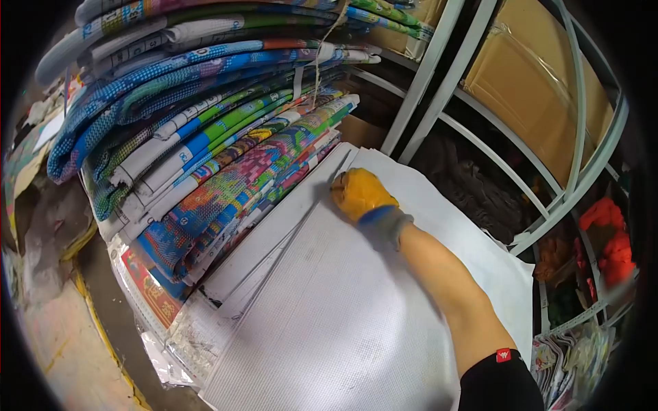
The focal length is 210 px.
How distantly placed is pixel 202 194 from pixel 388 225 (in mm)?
234

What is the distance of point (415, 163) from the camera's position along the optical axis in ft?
1.600

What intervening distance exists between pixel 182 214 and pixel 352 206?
0.219 metres

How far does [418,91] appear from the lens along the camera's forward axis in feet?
1.245

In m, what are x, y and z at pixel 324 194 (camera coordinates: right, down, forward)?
(0.006, -0.034, 0.379)

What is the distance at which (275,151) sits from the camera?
0.890 ft

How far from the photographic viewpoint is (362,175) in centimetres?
29.6

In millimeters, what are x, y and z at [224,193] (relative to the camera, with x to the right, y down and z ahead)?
(-109, -22, 220)

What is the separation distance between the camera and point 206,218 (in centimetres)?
20.0

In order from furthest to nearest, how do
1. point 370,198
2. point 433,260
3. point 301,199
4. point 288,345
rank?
point 301,199
point 370,198
point 433,260
point 288,345

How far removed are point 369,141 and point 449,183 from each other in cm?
23.6

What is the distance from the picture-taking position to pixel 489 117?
35.9cm

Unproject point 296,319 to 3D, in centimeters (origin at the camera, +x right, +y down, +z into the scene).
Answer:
(-2.9, 12.4, 22.4)

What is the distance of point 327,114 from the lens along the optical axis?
1.151 ft

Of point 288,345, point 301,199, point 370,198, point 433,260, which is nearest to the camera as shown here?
point 288,345

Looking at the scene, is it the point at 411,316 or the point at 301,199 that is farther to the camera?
the point at 301,199

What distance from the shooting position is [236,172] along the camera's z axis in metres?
0.240

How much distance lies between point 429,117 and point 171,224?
533 millimetres

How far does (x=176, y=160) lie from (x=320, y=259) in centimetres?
21.6

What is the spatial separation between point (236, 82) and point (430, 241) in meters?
0.303

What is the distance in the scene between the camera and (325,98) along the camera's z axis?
15.16 inches

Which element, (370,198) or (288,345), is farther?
(370,198)
